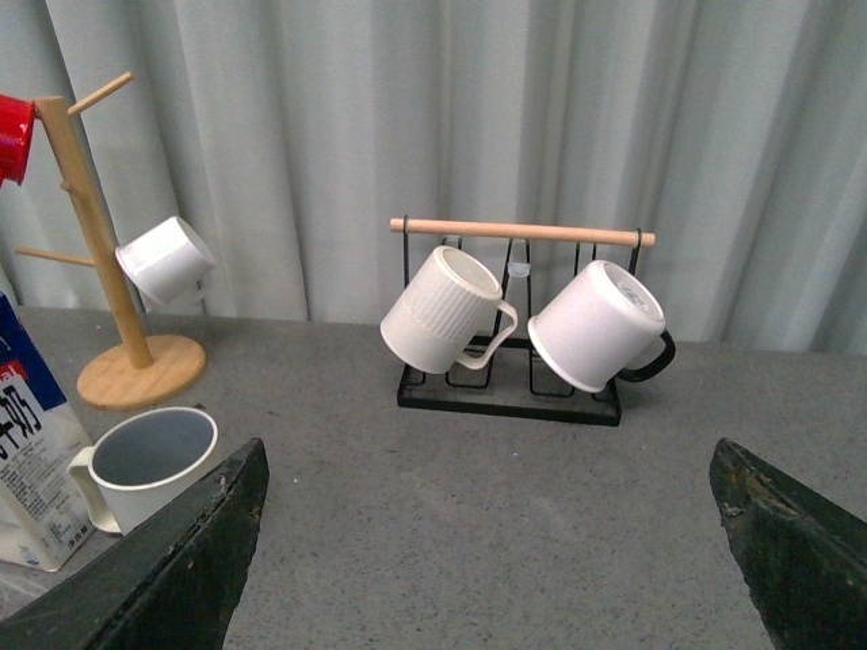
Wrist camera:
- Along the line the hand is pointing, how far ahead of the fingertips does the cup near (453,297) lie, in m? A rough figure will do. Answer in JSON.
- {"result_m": 0.35}
